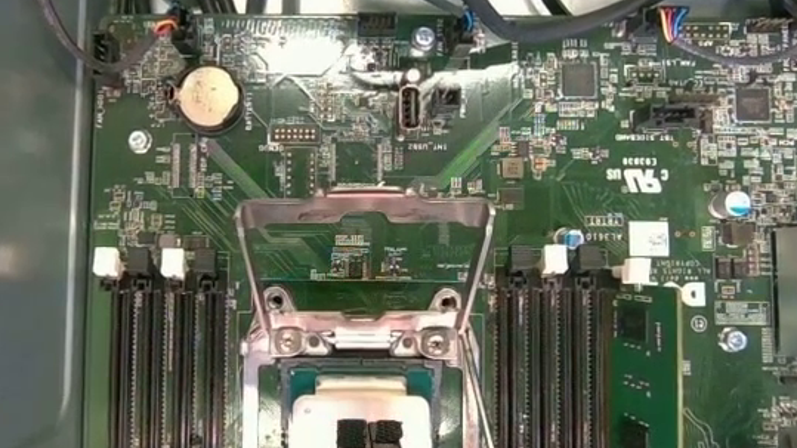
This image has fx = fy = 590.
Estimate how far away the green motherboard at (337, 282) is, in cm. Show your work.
Actual size ≈ 21.8 cm
Endpoints: (92, 276), (776, 294)
Apparent size = √((776 − 92)² + (294 − 276)²) = 684 px
Distance from the camera = focal length × actual size / apparent size = 590 × 21.8 / 684 = 18.8 cm
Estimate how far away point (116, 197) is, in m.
0.195
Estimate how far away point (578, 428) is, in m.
0.185
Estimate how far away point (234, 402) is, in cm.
18.9
